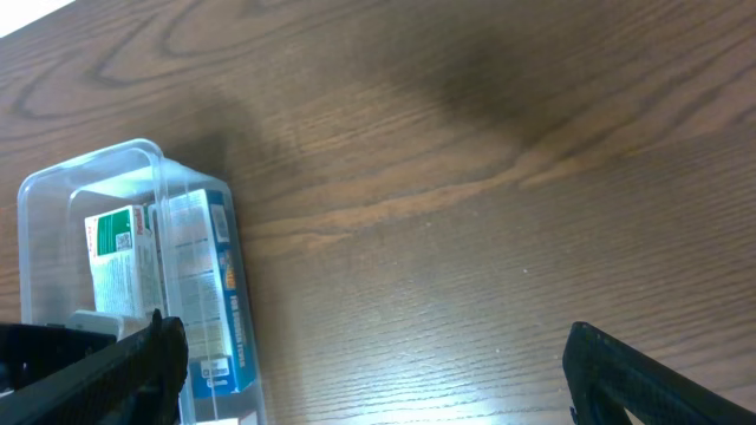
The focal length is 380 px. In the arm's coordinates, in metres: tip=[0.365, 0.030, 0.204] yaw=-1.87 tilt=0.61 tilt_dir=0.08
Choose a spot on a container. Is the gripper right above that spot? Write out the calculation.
Container: at (122, 176)
Going straight down, the gripper lands at: (445, 291)
Offset right in the picture ~ -0.219 m
Offset up in the picture ~ 0.082 m
Picture right, in the arm's axes = (cos(yaw), sin(yaw)) = (cos(-1.87), sin(-1.87)) = (-0.295, -0.956)
Picture up, in the arm's axes = (-sin(yaw), cos(yaw)) = (0.956, -0.295)
Move = offset right * picture right + offset up * picture up = -0.219 * (-0.295, -0.956) + 0.082 * (0.956, -0.295) = (0.143, 0.185) m
Target = tip + move = (0.365, 0.030) + (0.143, 0.185) = (0.508, 0.215) m
Length of the move = sqrt(0.143**2 + 0.185**2) = 0.234 m
Lined up (within 0.02 m)? 0.234 >= 0.02, so no
